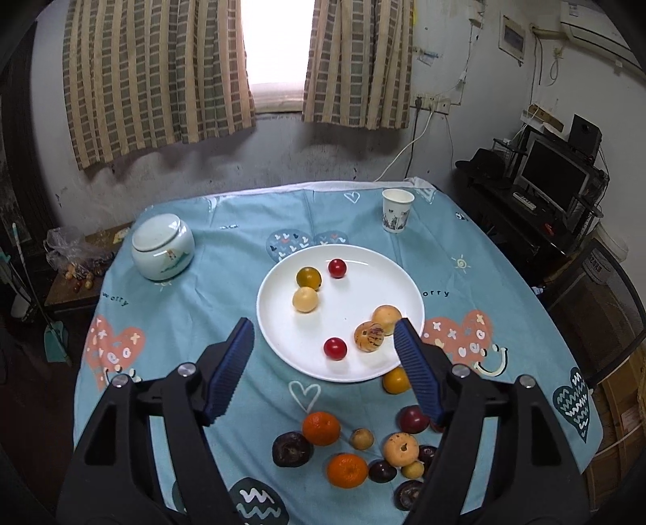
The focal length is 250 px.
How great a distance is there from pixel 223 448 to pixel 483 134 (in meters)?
1.693

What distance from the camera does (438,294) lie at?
0.416 meters

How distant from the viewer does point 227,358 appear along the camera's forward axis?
0.275 feet

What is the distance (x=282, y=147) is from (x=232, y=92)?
348mm

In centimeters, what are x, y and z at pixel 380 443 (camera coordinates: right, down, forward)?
(7.2, 23.4, 23.9)

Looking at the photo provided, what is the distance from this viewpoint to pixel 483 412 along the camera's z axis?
0.051m

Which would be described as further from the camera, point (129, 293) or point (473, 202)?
point (473, 202)

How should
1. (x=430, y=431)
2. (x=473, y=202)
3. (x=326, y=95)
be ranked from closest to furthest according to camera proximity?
1. (x=430, y=431)
2. (x=326, y=95)
3. (x=473, y=202)

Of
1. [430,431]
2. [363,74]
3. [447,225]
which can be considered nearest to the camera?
[430,431]

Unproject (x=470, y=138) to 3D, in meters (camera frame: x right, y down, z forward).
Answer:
(0.852, -0.676, 1.125)

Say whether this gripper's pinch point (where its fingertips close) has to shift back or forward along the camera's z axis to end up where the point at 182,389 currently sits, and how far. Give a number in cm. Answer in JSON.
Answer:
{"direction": "back", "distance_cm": 6.9}

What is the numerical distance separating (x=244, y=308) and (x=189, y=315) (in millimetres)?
98

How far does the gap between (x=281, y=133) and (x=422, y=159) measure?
73.8cm

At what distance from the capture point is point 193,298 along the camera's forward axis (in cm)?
38.1

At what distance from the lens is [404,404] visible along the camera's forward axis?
277 mm

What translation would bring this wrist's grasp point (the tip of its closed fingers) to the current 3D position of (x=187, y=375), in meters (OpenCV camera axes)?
(-0.046, 0.006, -0.063)

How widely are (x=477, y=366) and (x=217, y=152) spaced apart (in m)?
1.139

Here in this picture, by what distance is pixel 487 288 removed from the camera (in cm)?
41.5

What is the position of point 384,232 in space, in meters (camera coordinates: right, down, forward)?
(0.138, -0.054, 0.544)

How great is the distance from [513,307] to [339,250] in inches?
14.72

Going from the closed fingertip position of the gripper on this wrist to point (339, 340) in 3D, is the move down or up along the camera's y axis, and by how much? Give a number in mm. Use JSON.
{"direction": "down", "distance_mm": 77}

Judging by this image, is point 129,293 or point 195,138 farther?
point 195,138

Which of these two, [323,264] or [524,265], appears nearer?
[323,264]

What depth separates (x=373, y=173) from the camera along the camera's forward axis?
47.31 inches

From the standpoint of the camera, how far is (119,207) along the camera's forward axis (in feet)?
3.037

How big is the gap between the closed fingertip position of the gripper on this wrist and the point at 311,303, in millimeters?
234

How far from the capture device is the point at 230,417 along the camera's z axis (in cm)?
25.2
